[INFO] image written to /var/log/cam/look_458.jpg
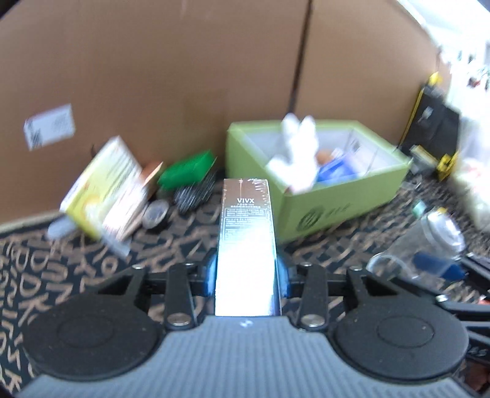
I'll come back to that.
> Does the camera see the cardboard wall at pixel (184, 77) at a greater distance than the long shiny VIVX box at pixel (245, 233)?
Yep
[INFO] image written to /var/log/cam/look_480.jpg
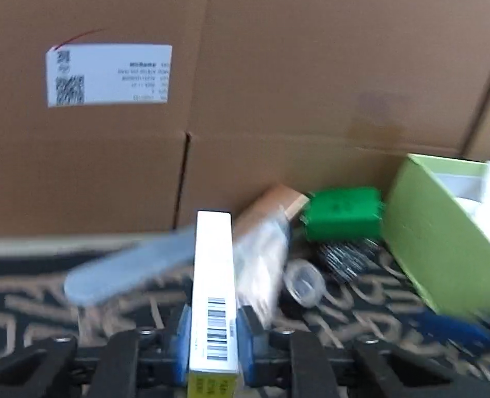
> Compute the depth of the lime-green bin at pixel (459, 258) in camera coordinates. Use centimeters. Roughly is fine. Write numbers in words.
Twenty-eight centimetres
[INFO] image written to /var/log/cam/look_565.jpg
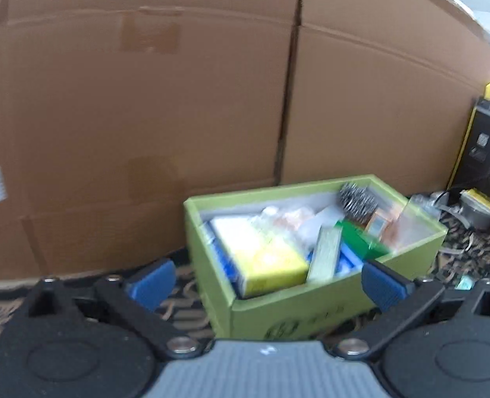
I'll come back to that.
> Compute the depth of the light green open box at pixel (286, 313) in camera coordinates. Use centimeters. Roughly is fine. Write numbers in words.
Twenty-three centimetres
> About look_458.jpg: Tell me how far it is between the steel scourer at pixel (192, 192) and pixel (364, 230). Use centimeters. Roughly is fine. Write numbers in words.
Twenty-six centimetres
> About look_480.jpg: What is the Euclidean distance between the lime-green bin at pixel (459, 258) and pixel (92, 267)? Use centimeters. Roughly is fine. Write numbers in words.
Twenty-eight centimetres
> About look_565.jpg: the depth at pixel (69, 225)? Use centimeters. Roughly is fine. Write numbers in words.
Thirty centimetres
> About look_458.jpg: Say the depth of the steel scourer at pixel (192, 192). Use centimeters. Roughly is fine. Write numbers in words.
Thirty centimetres
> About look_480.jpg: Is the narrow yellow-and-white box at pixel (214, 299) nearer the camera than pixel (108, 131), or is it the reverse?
The narrow yellow-and-white box at pixel (214, 299)
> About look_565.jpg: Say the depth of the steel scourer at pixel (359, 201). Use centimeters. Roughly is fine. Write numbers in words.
Thirty-nine centimetres
